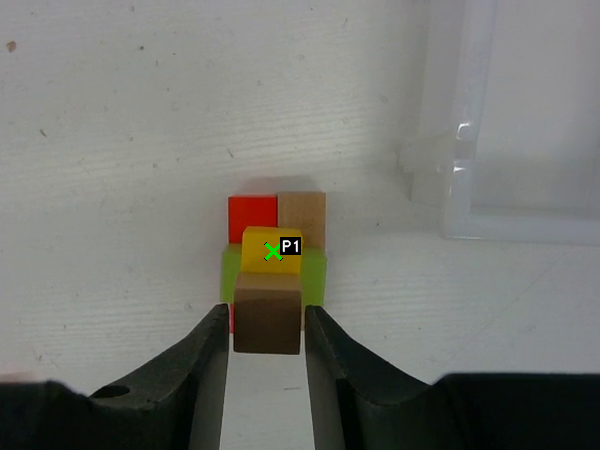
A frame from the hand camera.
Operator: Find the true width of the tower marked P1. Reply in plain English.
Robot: About 49 millimetres, judging by the image.
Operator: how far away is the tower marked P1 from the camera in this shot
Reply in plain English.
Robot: About 169 millimetres.
